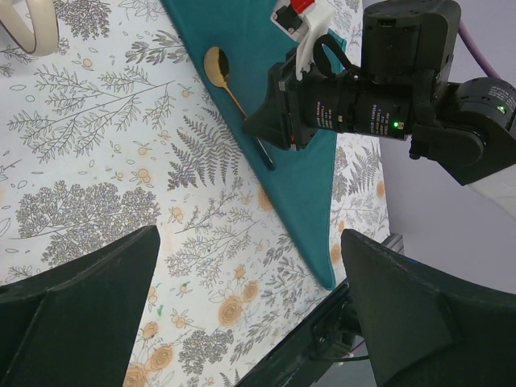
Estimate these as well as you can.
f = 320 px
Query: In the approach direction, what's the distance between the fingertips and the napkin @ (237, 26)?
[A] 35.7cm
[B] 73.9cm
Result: [A]
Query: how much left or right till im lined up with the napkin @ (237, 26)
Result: left by 2.0cm
